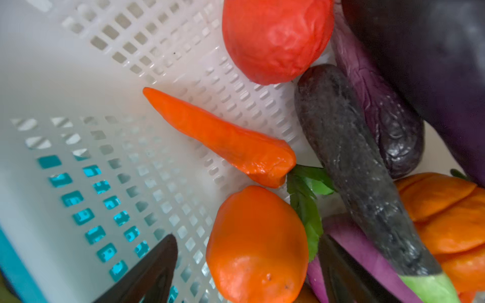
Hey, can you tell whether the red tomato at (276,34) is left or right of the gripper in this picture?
right

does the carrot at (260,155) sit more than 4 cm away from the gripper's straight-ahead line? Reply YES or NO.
NO

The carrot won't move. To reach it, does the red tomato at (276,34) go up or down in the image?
down

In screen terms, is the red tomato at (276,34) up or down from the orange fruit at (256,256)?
up

